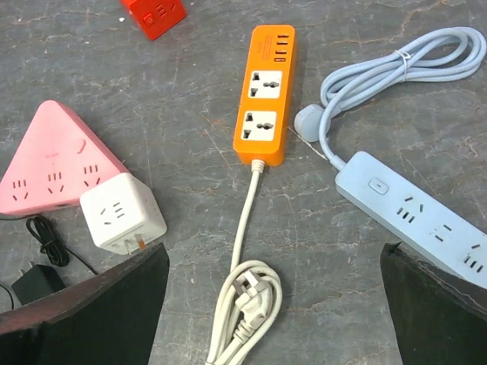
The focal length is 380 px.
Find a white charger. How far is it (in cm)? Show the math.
Pixel: (124, 218)
Opposite edges: (89, 229), (155, 201)
Apparent span = sqrt((155 - 89)^2 + (229 - 201)^2) = 72 px
Real span: about 6.6 cm
Depth = focal length * real span / apparent span = 380 * 6.6 / 72 = 34.8 cm
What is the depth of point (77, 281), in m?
0.40
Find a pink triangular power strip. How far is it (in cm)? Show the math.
Pixel: (63, 163)
Opposite edges: (4, 213), (91, 130)
Apparent span = sqrt((91 - 4)^2 + (213 - 130)^2) = 120 px
Real span: about 12.9 cm
Depth = focal length * real span / apparent span = 380 * 12.9 / 120 = 40.9 cm
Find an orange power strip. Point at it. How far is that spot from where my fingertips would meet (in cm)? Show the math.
Where the fingertips would meet: pixel (273, 252), depth: about 15.0 cm
Orange power strip: pixel (260, 134), depth: about 38.4 cm
Ahead = object depth - fingertip depth = 38.4 - 15.0 = 23.4 cm
Right of the fingertips: about -1.7 cm
Down from the fingertips: about -9.4 cm
Distance = sqrt(ahead^2 + right^2 + down^2) = sqrt(23.4^2 + (-1.7)^2 + (-9.4)^2) = 25.3 cm
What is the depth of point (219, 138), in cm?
42.4
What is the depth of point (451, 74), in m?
0.40
